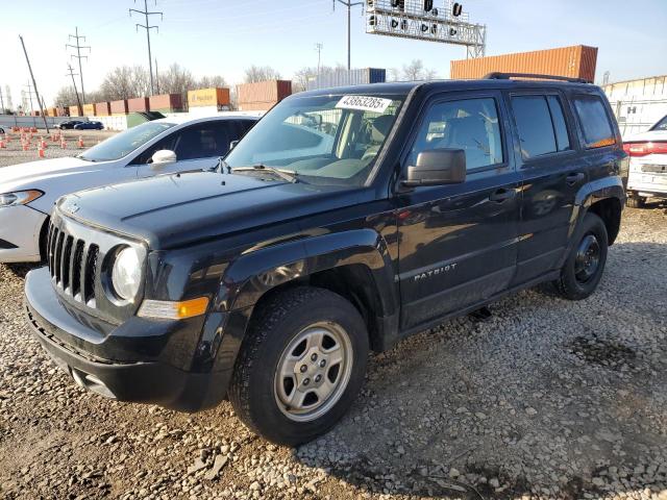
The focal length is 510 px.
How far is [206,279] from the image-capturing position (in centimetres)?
220

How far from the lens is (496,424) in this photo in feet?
9.62

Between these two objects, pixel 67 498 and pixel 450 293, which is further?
pixel 450 293

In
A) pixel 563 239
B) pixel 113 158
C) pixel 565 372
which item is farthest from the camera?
pixel 113 158

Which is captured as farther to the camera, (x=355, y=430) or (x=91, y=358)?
(x=355, y=430)

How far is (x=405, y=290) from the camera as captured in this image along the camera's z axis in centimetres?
299

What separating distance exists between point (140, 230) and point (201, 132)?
437 cm

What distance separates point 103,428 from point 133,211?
135cm

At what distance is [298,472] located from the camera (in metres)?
2.58

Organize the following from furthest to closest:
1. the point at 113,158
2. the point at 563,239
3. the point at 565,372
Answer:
1. the point at 113,158
2. the point at 563,239
3. the point at 565,372

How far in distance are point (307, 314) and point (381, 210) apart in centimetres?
72

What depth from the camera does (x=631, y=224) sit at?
8031 millimetres

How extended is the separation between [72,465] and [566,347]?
11.2 feet

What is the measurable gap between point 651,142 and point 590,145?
4.74 m

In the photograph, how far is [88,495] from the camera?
96.2 inches

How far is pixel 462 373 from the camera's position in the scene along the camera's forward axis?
349 cm

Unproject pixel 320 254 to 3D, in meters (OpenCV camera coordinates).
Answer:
(-0.06, 0.02, 2.52)

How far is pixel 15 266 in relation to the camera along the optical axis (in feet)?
19.3

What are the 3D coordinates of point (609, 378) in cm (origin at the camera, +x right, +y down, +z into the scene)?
(186, 87, 341)

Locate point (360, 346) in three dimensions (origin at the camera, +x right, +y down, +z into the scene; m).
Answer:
(0.15, 0.54, 2.85)

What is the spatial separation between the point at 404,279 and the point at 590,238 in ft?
8.74

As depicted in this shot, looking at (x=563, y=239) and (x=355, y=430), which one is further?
(x=563, y=239)

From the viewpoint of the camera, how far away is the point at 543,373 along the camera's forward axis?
3.50m
